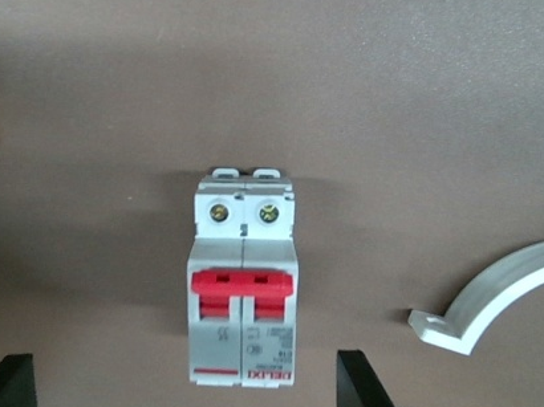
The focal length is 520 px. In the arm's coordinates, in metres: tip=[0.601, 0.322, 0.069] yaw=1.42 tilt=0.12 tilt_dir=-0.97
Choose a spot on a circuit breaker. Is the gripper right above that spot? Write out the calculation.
Circuit breaker: pixel (243, 277)
Going straight down, the gripper lands at: (188, 348)
Offset right in the image ≈ 0.018 m
Offset up in the image ≈ 0.026 m
Image right, in the arm's axes = (cos(yaw), sin(yaw)) = (cos(1.42), sin(1.42)) = (0.150, 0.989)
Image up, in the arm's axes = (-sin(yaw), cos(yaw)) = (-0.989, 0.150)
Move = offset right · image right + offset up · image up = 0.018 · (0.150, 0.989) + 0.026 · (-0.989, 0.150) = (-0.023, 0.022) m
Target = tip + move = (0.601, 0.322) + (-0.023, 0.022) = (0.578, 0.344) m
Distance to move = √((-0.023)² + 0.022²) = 0.032 m
Lined up (within 0.02 m)? 0.032 ≥ 0.02, so no
